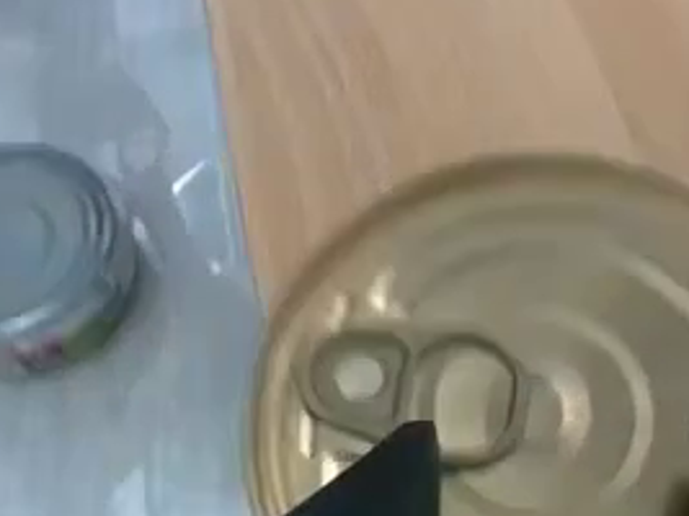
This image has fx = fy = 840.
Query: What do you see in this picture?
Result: A close, slightly blurry view of a gold-colored can lid with a pull tab over a wood-look surface, with a smaller silver can on a shiny, pale surface to the left and a dark pointed shape at the bottom edge.
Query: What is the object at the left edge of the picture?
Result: A small silver can.
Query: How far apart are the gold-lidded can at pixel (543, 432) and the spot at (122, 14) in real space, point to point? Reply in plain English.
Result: approx 380 mm
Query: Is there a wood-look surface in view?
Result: Yes, there is.
